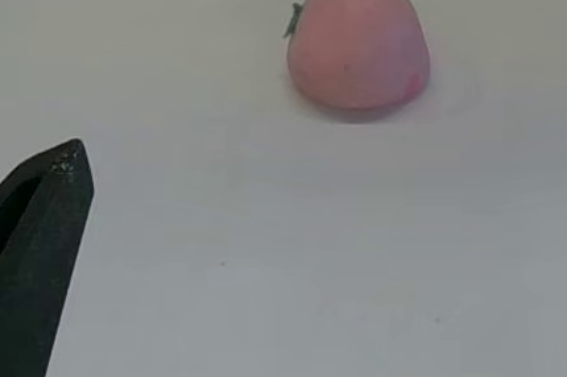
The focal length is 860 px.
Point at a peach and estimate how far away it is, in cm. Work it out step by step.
Location: (359, 42)
Edge pixels: (289, 73), (421, 24)
Size in pixels = sqrt((421 - 289)^2 + (73 - 24)^2) = 141 px
Physical size ≈ 6.7 cm
Distance = focal length * physical size / size in pixels = 860 * 6.7 / 141 = 40.9 cm
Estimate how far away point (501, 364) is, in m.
0.33
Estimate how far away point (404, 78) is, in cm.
40.2
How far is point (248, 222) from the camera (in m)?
0.37
